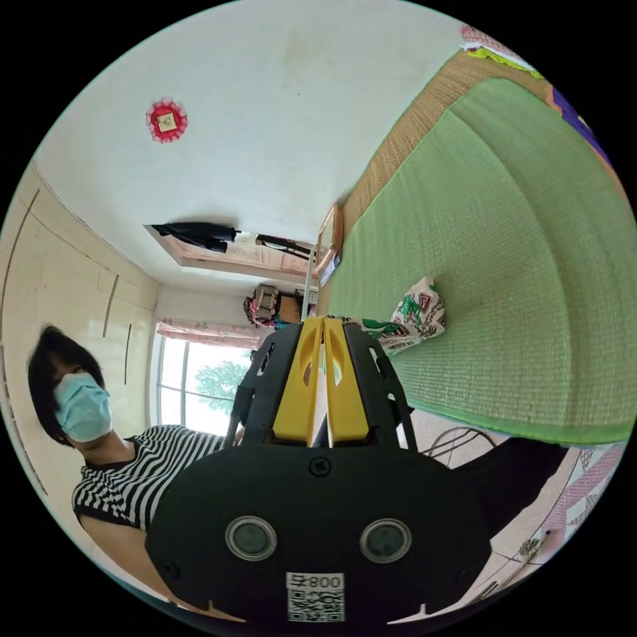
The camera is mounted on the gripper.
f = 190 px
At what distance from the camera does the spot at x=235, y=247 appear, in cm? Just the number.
173.7
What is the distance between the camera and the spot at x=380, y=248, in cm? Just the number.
56.4
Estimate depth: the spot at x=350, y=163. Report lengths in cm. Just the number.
71.9
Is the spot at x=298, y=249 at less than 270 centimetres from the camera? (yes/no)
yes
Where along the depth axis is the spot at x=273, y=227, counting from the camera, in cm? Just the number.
130.2
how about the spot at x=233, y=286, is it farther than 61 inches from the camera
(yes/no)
yes
